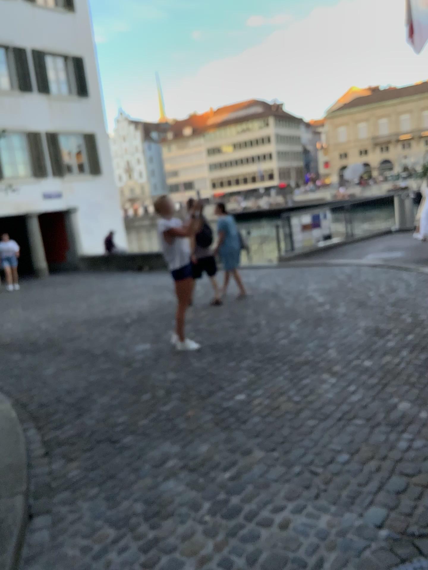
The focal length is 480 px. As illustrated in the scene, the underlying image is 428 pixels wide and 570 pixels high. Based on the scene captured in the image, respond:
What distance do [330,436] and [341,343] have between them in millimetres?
2010

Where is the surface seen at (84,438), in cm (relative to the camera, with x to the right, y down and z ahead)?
(-91, 113, 341)

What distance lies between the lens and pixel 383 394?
3.56 meters

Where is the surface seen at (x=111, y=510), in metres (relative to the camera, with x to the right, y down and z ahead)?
(-0.52, 1.19, 2.49)

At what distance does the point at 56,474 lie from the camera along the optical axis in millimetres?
2957

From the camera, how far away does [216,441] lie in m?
3.11

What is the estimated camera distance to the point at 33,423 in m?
3.82

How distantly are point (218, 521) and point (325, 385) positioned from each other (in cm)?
181

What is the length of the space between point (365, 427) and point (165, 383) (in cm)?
191

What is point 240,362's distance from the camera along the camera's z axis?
467 cm

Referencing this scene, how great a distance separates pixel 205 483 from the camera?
2.62m

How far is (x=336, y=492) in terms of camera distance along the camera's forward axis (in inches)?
94.4

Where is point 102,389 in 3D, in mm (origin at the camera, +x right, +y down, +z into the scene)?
(-1000, 1005, 4371)

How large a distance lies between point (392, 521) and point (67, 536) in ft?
4.99

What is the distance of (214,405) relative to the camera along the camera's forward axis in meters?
3.70

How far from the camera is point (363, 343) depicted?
4.81 meters
